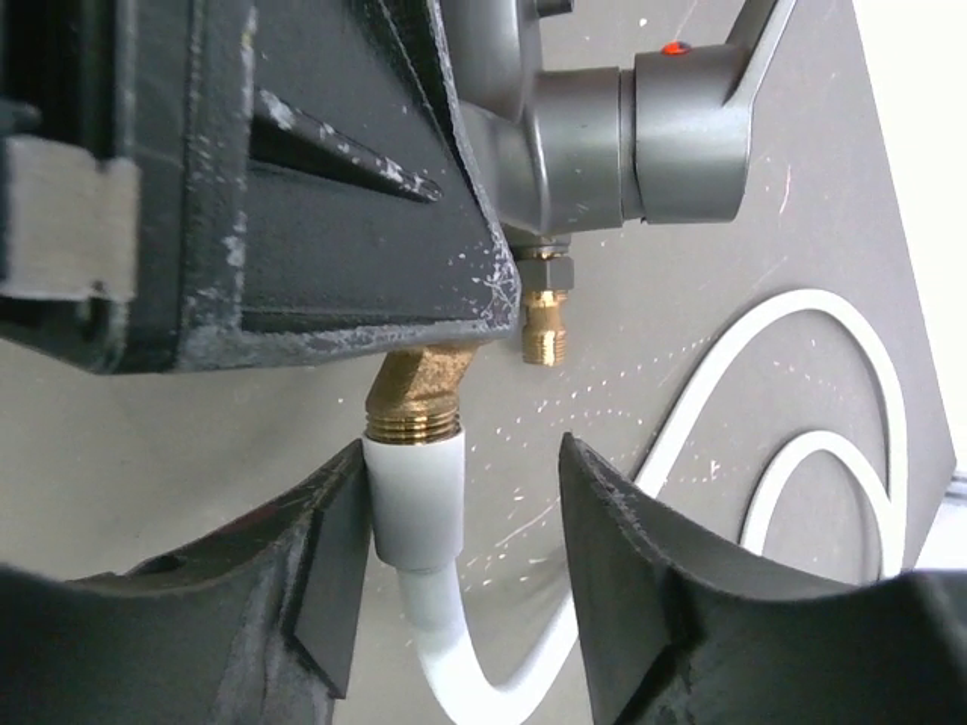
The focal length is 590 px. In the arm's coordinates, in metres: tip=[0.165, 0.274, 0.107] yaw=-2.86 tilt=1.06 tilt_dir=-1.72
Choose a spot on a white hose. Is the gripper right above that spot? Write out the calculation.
White hose: at (472, 701)
Going straight down, the gripper lands at: (321, 429)
Offset right in the image: about 0.006 m
Offset up in the image: about -0.067 m
Image right, in the arm's axes = (cos(yaw), sin(yaw)) = (cos(-2.86), sin(-2.86)) = (-0.961, -0.278)
Image up, in the arm's axes = (-sin(yaw), cos(yaw)) = (0.278, -0.961)
Move = offset right * image right + offset up * image up = 0.006 * (-0.961, -0.278) + (-0.067) * (0.278, -0.961) = (-0.024, 0.063) m
Goal = tip + move = (0.165, 0.274) + (-0.024, 0.063) = (0.141, 0.337) m
Distance to move = sqrt((-0.024)^2 + 0.063^2) = 0.067 m
Lined up (within 0.02 m)? 0.067 >= 0.02, so no
